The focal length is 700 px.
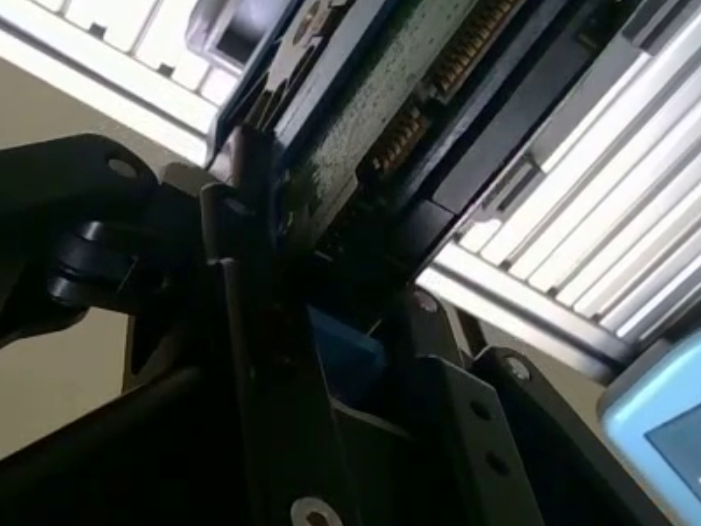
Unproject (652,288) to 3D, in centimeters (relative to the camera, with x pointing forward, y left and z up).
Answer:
(46.5, -19.0, -1.5)

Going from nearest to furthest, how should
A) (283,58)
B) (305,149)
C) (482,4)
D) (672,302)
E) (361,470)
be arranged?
(361,470) → (482,4) → (305,149) → (283,58) → (672,302)

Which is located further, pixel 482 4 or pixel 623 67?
pixel 623 67

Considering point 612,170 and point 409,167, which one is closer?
point 409,167

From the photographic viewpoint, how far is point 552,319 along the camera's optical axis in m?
0.475

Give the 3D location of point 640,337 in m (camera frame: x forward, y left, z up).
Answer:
(0.488, -0.191, -0.049)

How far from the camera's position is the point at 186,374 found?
8.8cm

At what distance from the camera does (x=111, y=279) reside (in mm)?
105

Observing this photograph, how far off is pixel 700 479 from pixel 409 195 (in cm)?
49.0

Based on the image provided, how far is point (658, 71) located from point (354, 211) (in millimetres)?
319

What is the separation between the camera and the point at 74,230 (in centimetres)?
9.8

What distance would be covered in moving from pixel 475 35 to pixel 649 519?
0.240 ft

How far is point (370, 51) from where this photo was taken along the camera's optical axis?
0.447 ft

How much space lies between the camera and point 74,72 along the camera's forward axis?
35.0 cm

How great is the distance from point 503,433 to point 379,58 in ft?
0.237

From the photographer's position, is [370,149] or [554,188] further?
[554,188]

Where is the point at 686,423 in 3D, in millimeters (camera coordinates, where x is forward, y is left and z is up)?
(484, -216, -103)

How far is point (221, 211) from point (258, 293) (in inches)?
0.87

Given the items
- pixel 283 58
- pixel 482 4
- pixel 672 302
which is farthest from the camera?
pixel 672 302

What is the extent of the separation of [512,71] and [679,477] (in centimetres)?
48.6

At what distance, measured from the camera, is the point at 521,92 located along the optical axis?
4.34 inches

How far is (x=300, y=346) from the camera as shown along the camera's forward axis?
3.61 inches

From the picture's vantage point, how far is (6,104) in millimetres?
1149
